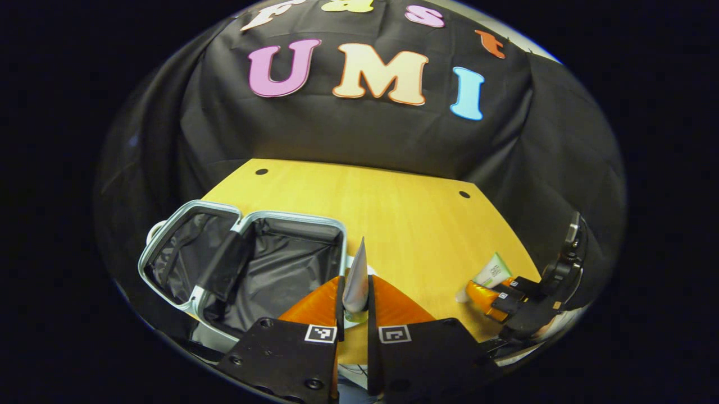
the wooden table near [404, 224] vs the white tube near [492, 272] farther:
the wooden table
the point at [341, 149] camera depth:
673 mm
nearer of the point at [371, 284] and the point at [406, 161]:
the point at [371, 284]
viewer distance to the point at [411, 327]:
60 mm
the point at [349, 200] distance from the point at [341, 149]:
275 mm
depth reading for the point at [349, 200]:
531 mm
the point at [344, 184] z distance from camera:
603 mm
estimated depth of the point at [438, 82]:
474 mm
